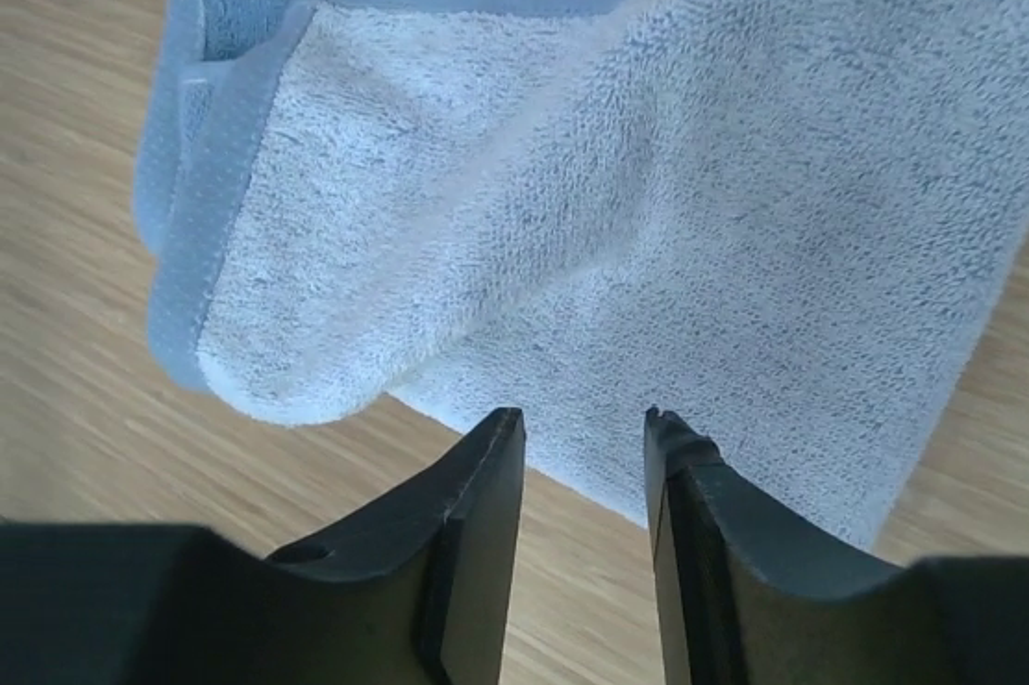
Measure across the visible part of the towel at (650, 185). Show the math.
True span ≈ 20.1 cm
Opposite edges: (218, 85), (1008, 269)
Apparent span = √((1008 - 218)² + (269 - 85)²) = 811 px
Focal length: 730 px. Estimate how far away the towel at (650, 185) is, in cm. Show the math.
Distance from the camera = focal length · true span / apparent span = 730 · 20.1 / 811 = 18.1 cm
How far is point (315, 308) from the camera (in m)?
0.187
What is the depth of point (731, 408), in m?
0.179
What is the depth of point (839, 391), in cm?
17.2
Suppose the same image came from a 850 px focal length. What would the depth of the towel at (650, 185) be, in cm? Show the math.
Distance from the camera = focal length · true span / apparent span = 850 · 20.1 / 811 = 21.1 cm
